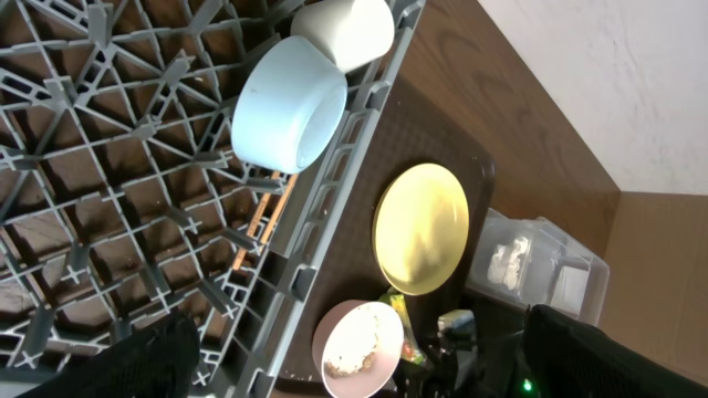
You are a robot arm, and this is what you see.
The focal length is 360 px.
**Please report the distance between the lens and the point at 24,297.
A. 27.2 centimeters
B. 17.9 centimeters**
A. 27.2 centimeters

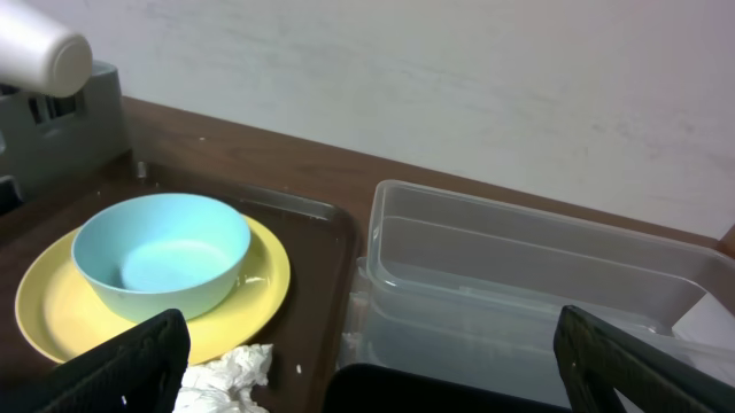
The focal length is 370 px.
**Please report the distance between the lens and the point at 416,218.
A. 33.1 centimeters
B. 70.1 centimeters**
A. 33.1 centimeters

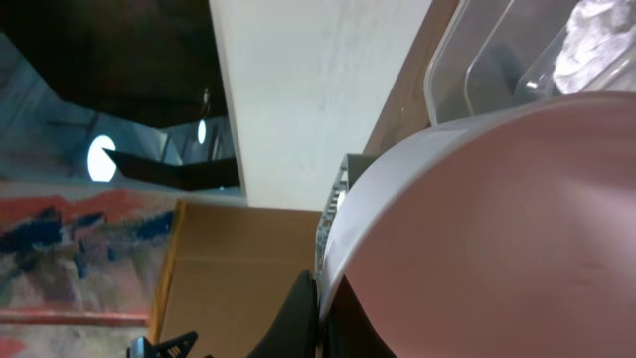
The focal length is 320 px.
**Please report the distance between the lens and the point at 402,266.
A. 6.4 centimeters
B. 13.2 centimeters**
B. 13.2 centimeters

